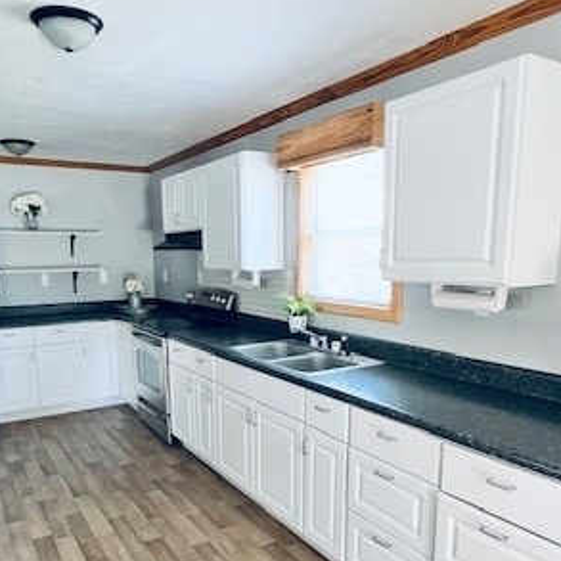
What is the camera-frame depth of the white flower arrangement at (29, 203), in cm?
479.7
